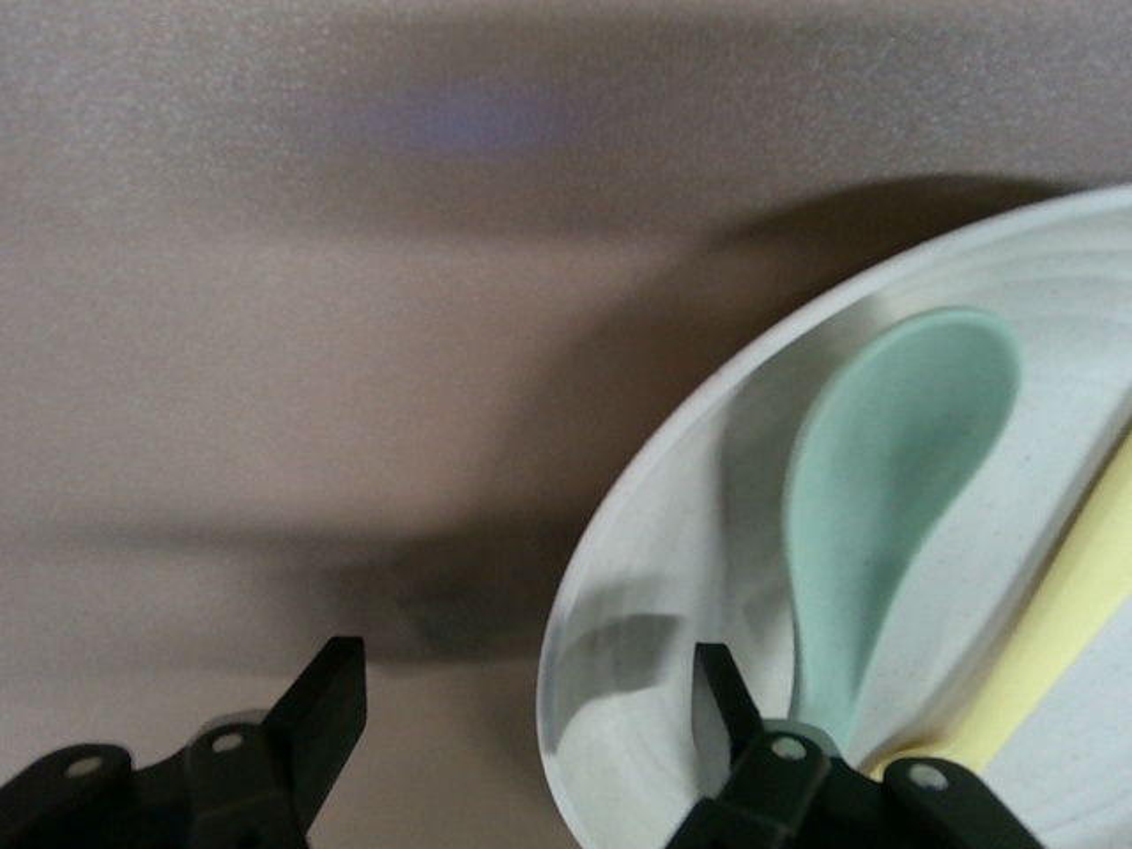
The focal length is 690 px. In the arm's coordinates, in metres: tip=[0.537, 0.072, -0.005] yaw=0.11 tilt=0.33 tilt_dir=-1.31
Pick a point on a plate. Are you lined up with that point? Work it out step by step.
Plate: at (678, 565)
Going straight down, the gripper lands at: (528, 686)
Error right in the picture ≈ 0.033 m
Error up in the picture ≈ 0.038 m
Picture right, in the arm's axes = (cos(yaw), sin(yaw)) = (cos(0.11), sin(0.11)) = (0.994, 0.110)
Picture up, in the arm's axes = (-sin(yaw), cos(yaw)) = (-0.110, 0.994)
Move = error right * picture right + error up * picture up = 0.033 * (0.994, 0.110) + 0.038 * (-0.110, 0.994) = (0.029, 0.041) m
Goal = tip + move = (0.537, 0.072) + (0.029, 0.041) = (0.566, 0.113) m
Distance to move = sqrt(0.029^2 + 0.041^2) = 0.050 m
Lined up (within 0.02 m)? 0.050 >= 0.02, so no
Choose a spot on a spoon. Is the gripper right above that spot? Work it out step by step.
Spoon: at (902, 425)
Going straight down, the gripper lands at: (528, 686)
Error right in the picture ≈ 0.069 m
Error up in the picture ≈ 0.075 m
Picture right, in the arm's axes = (cos(yaw), sin(yaw)) = (cos(0.11), sin(0.11)) = (0.994, 0.110)
Picture up, in the arm's axes = (-sin(yaw), cos(yaw)) = (-0.110, 0.994)
Move = error right * picture right + error up * picture up = 0.069 * (0.994, 0.110) + 0.075 * (-0.110, 0.994) = (0.060, 0.082) m
Goal = tip + move = (0.537, 0.072) + (0.060, 0.082) = (0.597, 0.154) m
Distance to move = sqrt(0.060^2 + 0.082^2) = 0.102 m
Lined up (within 0.02 m)? 0.102 >= 0.02, so no
